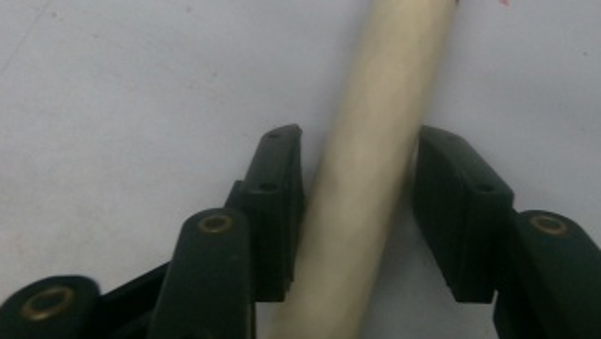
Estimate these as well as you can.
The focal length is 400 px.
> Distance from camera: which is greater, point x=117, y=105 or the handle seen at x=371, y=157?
Point x=117, y=105
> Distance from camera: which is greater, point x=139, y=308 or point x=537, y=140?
Point x=537, y=140
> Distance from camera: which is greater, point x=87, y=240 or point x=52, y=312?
Point x=87, y=240
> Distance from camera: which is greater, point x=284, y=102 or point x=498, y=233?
Point x=284, y=102
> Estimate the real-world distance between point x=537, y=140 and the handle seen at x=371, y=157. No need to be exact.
Approximately 60 millimetres
